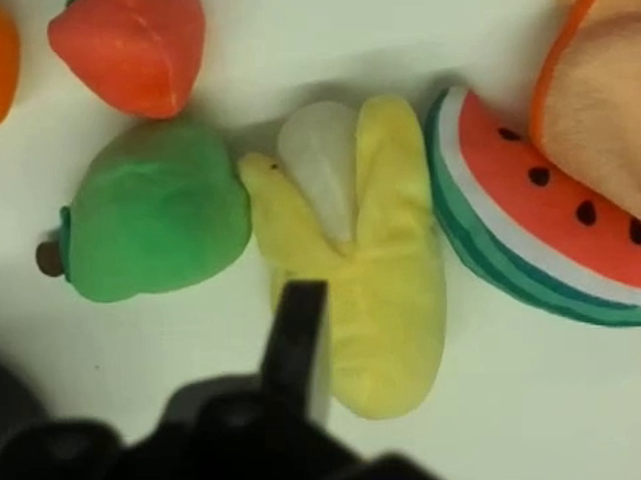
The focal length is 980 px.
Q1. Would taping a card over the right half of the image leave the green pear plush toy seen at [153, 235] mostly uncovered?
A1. yes

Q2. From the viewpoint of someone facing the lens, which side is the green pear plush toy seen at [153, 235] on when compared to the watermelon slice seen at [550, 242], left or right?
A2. right

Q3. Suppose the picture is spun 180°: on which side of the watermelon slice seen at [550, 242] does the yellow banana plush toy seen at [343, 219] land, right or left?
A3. right

